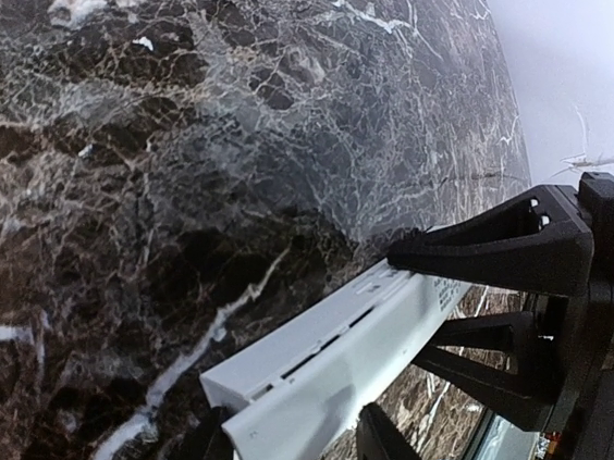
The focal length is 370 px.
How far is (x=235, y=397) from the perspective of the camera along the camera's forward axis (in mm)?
85

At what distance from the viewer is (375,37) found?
0.178 metres

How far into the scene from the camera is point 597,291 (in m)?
0.096

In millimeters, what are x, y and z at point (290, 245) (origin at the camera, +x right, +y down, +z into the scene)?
(-6, 5, 124)

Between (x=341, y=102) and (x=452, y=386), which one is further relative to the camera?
(x=452, y=386)

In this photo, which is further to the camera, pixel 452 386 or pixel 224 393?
pixel 452 386

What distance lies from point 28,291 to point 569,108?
2.285 feet

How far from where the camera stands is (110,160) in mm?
81

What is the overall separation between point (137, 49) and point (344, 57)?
0.099m

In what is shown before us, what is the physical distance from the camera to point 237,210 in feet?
0.358

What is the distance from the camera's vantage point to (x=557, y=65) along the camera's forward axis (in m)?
0.480

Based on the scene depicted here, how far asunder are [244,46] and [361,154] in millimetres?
71

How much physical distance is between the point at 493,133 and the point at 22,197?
1.320 ft

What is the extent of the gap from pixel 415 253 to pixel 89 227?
110mm

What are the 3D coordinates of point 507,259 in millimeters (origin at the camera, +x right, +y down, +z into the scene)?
(67, 10, 111)

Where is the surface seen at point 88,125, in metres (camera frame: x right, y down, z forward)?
(-0.052, -0.025, 0.076)

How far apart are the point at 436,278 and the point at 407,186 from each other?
6.1cm

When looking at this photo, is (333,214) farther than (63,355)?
Yes

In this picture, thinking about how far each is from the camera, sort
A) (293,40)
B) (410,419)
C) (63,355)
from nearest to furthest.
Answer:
(63,355) < (293,40) < (410,419)

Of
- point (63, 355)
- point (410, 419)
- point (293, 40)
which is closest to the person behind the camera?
point (63, 355)

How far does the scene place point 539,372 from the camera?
0.417 ft

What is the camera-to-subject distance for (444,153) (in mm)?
234

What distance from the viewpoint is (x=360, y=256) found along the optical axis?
0.509 feet
